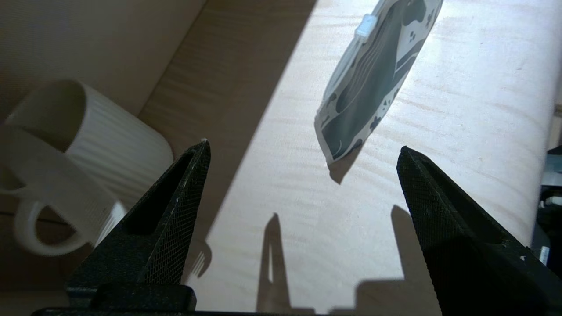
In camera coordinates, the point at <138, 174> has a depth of 23.6 centimeters.
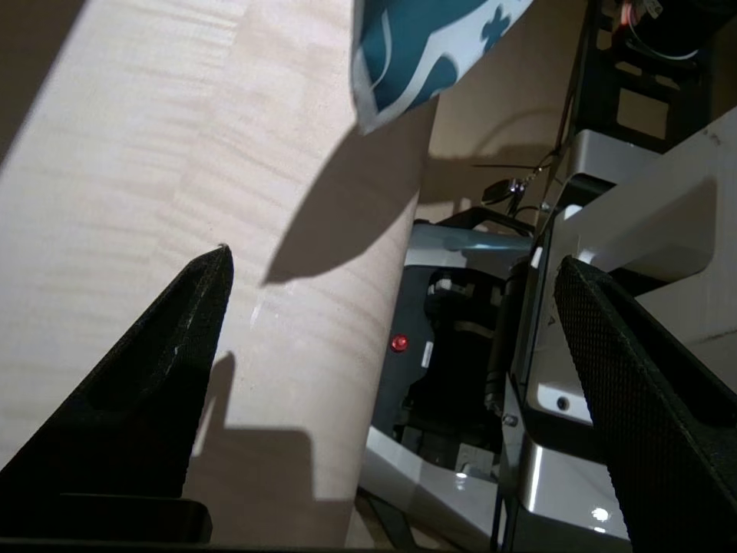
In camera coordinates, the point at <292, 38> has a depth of 29.5 centimeters.
